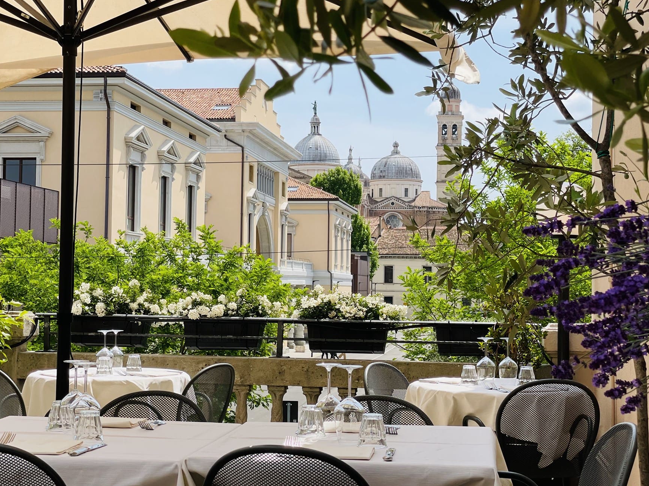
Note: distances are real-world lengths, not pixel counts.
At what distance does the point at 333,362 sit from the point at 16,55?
9.48 ft

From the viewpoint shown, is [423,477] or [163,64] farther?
[163,64]

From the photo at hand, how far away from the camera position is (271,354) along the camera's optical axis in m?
9.18

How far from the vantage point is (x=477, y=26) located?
266 centimetres

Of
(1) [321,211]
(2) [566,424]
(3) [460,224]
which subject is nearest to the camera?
(3) [460,224]

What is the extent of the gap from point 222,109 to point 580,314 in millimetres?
33485

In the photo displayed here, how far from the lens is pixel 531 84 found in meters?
3.00

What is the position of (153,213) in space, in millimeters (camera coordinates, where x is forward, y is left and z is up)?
(24196, 5305, 920)

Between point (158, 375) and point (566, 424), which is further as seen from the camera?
point (158, 375)

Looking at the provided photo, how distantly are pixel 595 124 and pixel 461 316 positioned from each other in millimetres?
8428

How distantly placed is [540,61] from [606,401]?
13.3 feet

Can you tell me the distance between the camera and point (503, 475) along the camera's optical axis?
3481 mm

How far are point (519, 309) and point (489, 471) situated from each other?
2.08 feet

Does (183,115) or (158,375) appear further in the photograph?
(183,115)

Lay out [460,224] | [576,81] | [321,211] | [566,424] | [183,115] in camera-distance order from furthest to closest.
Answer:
[321,211]
[183,115]
[566,424]
[460,224]
[576,81]

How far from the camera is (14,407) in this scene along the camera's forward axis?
5179 millimetres

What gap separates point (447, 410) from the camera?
552 cm

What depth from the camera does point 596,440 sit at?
536 cm

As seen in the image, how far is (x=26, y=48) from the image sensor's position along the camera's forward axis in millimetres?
5049

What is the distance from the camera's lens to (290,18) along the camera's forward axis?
23.3 inches

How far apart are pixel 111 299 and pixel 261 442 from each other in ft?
17.5

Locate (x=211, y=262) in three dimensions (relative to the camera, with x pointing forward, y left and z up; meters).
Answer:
(14.04, 2.03, -0.36)

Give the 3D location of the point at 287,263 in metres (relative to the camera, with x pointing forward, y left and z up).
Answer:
(43.56, 2.06, -1.12)
